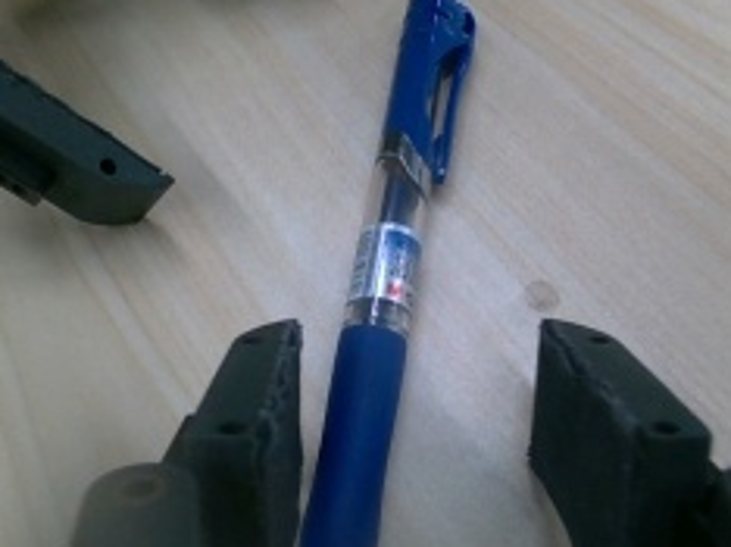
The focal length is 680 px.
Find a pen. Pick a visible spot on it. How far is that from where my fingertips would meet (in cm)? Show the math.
Where the fingertips would meet: pixel (415, 373), depth ≈ 11.2 cm
Pen: pixel (342, 523), depth ≈ 9.9 cm
Ahead = object depth − fingertip depth = 9.9 − 11.2 = -1.3 cm
Right of the fingertips ≈ -1.2 cm
Down from the fingertips ≈ 2.1 cm
Straight-line distance = √(ahead² + right² + down²) = √((-1.3)² + (-1.2)² + 2.1²) = 2.7 cm
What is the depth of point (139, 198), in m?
0.129
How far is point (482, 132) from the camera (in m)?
0.143
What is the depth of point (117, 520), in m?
0.063
